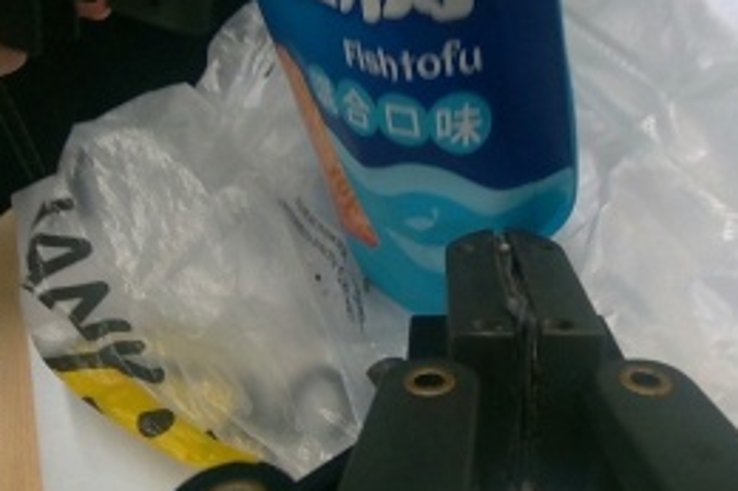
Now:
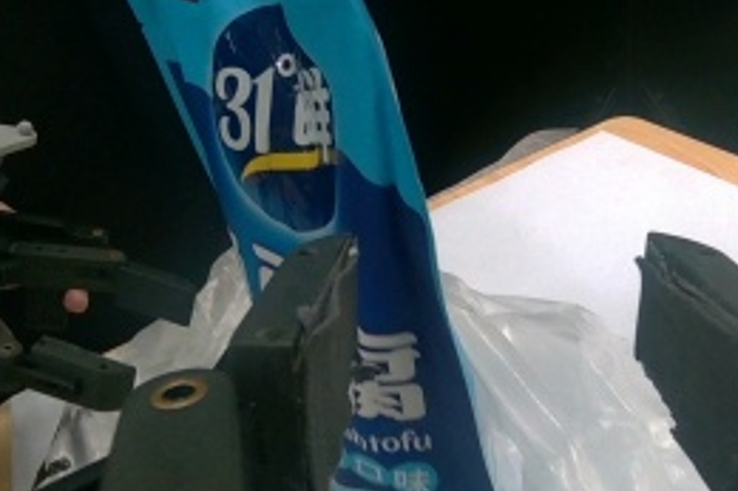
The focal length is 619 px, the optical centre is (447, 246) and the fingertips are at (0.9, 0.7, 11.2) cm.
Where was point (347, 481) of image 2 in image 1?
[375, 158]
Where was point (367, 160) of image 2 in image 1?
out of view
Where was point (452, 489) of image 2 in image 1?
[510, 134]
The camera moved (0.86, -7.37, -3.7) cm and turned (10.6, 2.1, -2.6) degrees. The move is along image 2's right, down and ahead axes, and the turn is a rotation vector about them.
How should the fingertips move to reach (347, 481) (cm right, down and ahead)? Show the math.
Same point in image 1: (375, 158)
Lens distortion: small
Without the rotation = (375, 158) rotated by (-10.6, -2.1, 2.6) degrees = (354, 269)
Disparity in y = 269 - 481 = -212 px
Pixels from centre = 269 - 246 = 23 px
Depth = (focal length · move down - pixels from centre · move ahead) / disparity = (619 · (-7.37) - 23 · (-3.7)) / (-212) = (-4562.03 - (-85.1)) / (-212) = -4476.93 / (-212) = 21.1 cm
Right of the camera = (x - centre x) · depth / focal length = (347 - 447) · 21.1 / 619 = -3.4 cm
Down from the camera = (y - centre y) · depth / focal length = (481 - 246) · 21.1 / 619 = 8.0 cm
Offset = (right, down, depth) - fingertips = (-3.4, 8.0, 21.1) - (0.9, 0.7, 11.2) = (-4.3, 7.3, 9.9) cm
Is that point where the fingertips would close? no
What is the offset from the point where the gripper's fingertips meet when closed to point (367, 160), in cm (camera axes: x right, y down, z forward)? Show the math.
Same point in image 1: out of view, so can't triangulate
Depth ≈ 13.7 cm
Right of the camera = (x - centre x) · depth / focal length = (367 - 447) · 13.7 / 619 = -1.8 cm
Down from the camera = (y - centre y) · depth / focal length = (160 - 246) · 13.7 / 619 = -1.9 cm
Offset = (right, down, depth) - fingertips = (-1.8, -1.9, 13.7) - (0.9, 0.7, 11.2) = (-2.7, -2.6, 2.5) cm
Is that point where the fingertips would close? no
